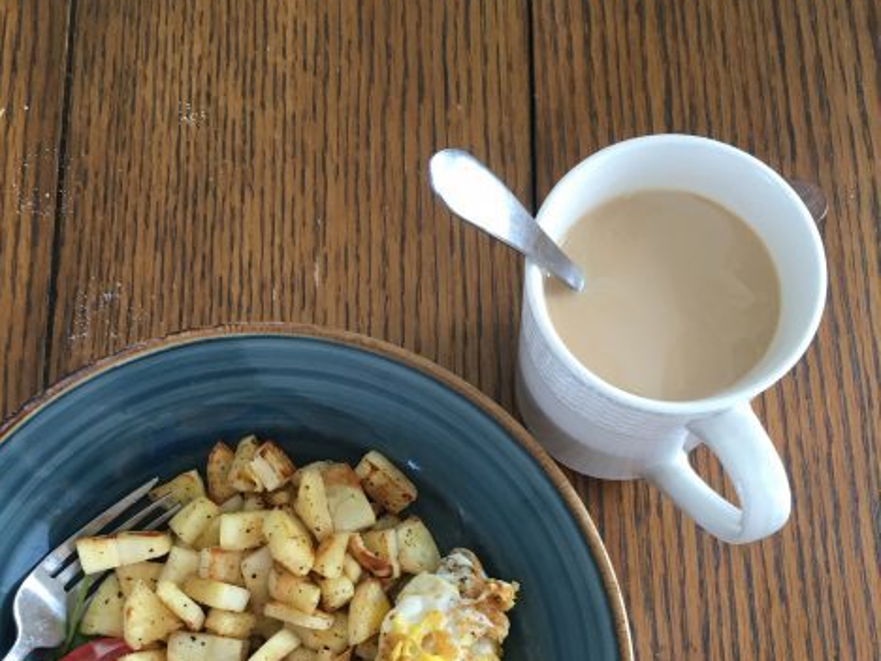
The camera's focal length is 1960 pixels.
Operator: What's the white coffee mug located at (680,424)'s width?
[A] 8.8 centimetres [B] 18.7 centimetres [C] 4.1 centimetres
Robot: [A] 8.8 centimetres
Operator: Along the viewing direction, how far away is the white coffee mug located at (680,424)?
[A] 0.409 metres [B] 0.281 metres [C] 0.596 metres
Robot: [C] 0.596 metres
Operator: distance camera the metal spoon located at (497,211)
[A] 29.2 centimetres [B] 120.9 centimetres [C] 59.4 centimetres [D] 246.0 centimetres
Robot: [C] 59.4 centimetres
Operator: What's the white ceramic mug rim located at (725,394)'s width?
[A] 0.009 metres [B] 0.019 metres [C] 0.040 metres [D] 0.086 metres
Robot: [D] 0.086 metres
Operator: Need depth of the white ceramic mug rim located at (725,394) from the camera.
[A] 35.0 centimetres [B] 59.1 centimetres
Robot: [B] 59.1 centimetres
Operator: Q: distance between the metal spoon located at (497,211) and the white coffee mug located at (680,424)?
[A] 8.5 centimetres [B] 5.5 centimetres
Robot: [A] 8.5 centimetres
